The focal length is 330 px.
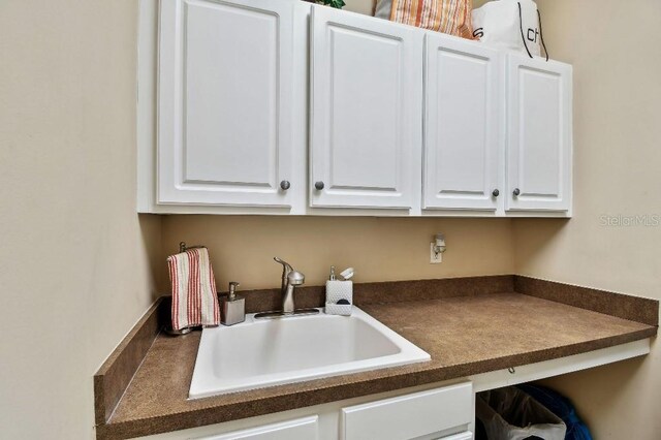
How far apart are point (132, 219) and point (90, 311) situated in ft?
1.16

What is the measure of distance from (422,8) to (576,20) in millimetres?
796

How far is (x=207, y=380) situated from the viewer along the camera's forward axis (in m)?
0.79

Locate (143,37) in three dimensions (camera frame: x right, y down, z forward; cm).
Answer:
(-56, -54, 98)

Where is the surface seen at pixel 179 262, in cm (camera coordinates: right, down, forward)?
(-52, 15, 112)

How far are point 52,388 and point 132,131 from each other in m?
0.68

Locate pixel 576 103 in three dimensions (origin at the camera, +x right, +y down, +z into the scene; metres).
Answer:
(1.17, -0.55, 1.56)

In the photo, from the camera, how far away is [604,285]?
1449mm

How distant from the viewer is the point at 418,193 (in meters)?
1.29

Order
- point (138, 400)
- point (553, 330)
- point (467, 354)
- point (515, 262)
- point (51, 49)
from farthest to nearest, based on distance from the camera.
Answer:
1. point (515, 262)
2. point (553, 330)
3. point (467, 354)
4. point (138, 400)
5. point (51, 49)

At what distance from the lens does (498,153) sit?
142cm

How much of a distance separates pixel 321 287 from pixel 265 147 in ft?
2.28

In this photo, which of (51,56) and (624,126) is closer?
(51,56)

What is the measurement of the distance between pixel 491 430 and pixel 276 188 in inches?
54.8

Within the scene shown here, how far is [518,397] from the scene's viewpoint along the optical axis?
159 cm

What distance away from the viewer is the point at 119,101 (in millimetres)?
807

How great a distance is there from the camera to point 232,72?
1044 millimetres

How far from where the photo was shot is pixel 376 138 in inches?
47.6

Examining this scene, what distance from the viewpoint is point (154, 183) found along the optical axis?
99 centimetres

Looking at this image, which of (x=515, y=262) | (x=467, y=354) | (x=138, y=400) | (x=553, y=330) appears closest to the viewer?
(x=138, y=400)

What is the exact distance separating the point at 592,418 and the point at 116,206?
2084 mm

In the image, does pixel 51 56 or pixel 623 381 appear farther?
pixel 623 381

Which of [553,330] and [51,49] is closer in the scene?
[51,49]
